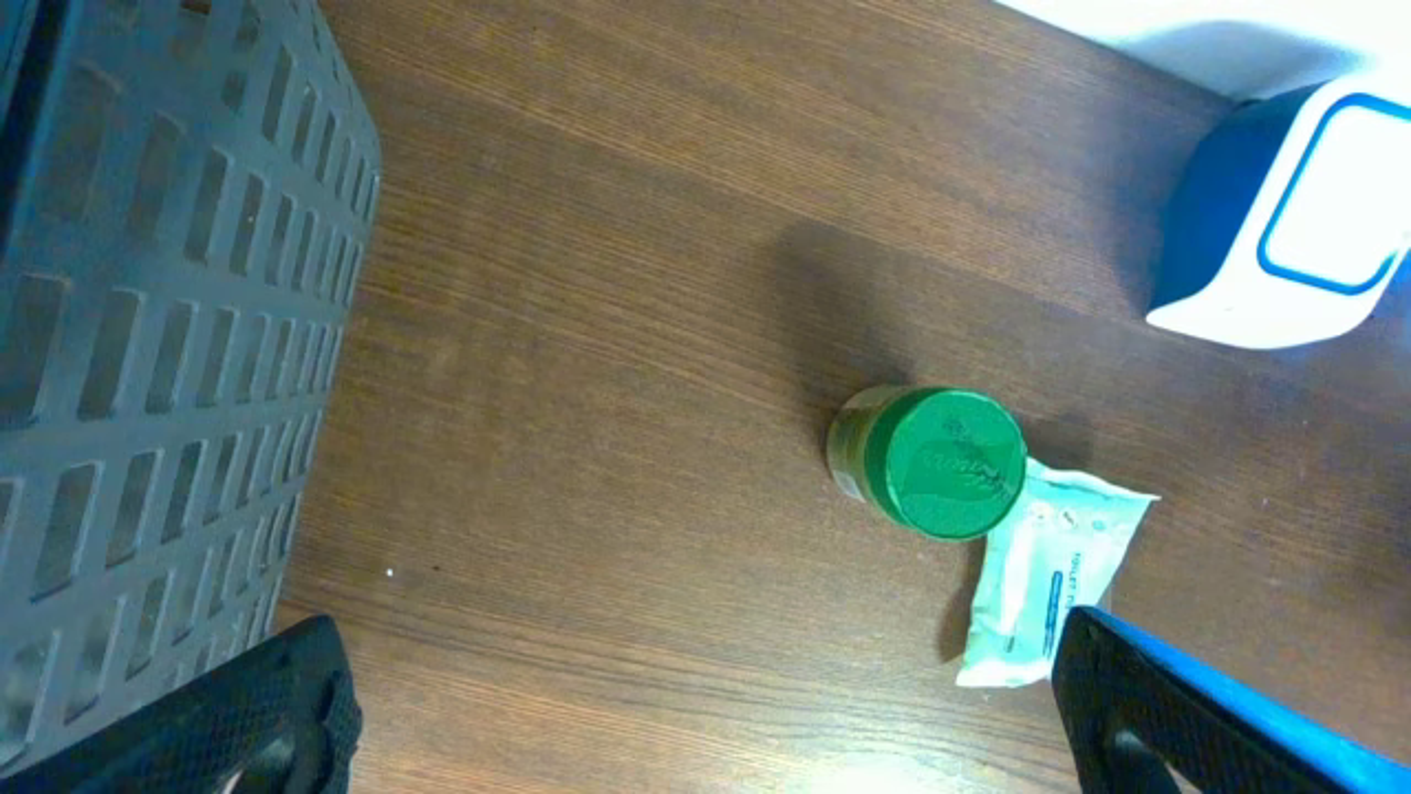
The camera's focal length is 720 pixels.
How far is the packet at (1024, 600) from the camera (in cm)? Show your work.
Actual size ~ 13.4 cm
Opposite edges: (977, 687), (1093, 477)
Apparent size = sqrt((1093 - 977)**2 + (687 - 477)**2) = 240 px
Distance from the camera = focal length * actual size / apparent size = 720 * 13.4 / 240 = 40.2 cm
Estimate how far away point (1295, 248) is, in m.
0.35
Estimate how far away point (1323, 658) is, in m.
0.44
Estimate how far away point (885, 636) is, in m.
0.40
